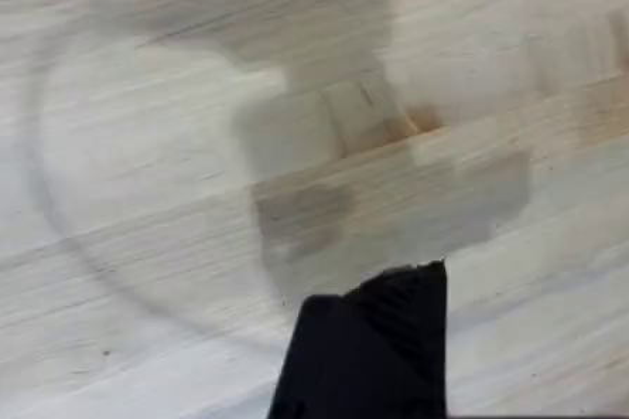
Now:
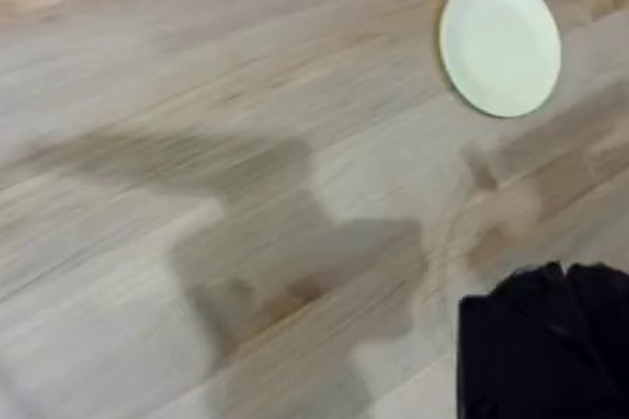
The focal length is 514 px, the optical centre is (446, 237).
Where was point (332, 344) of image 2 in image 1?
[436, 180]
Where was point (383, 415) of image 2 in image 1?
[465, 262]
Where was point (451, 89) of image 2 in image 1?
out of view
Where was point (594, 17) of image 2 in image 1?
out of view
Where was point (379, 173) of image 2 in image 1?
[523, 16]
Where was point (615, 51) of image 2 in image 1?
out of view
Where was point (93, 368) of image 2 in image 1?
[220, 136]
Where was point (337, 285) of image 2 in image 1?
[454, 122]
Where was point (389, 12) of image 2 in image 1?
out of view
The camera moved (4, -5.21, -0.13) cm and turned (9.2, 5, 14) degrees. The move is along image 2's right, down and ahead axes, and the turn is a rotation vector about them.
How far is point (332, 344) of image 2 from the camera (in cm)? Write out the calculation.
Match in image 1: (436, 180)
Lens distortion: small
Without the rotation = (436, 180) rotated by (-9.2, -5, -14) degrees = (388, 272)
Shift in y = 272 - 344 = -72 px
Pixels from centre = 272 - 237 = 35 px
Depth = (focal length * move down - pixels from centre * move ahead) / shift = (514 * (-5.21) - 35 * (-0.13)) / (-72) = (-2677.94 - (-4.55)) / (-72) = -2673.39 / (-72) = 37.1 cm
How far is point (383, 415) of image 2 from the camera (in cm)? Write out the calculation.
Match in image 1: (465, 262)
Lens distortion: small
Without the rotation = (465, 262) rotated by (-9.2, -5, -14) degrees = (436, 345)
Shift in y = 345 - 415 = -70 px
Pixels from centre = 345 - 237 = 108 px
Depth = (focal length * move down - pixels from centre * move ahead) / shift = (514 * (-5.21) - 108 * (-0.13)) / (-70) = (-2677.94 - (-14.04)) / (-70) = -2663.9 / (-70) = 38.1 cm
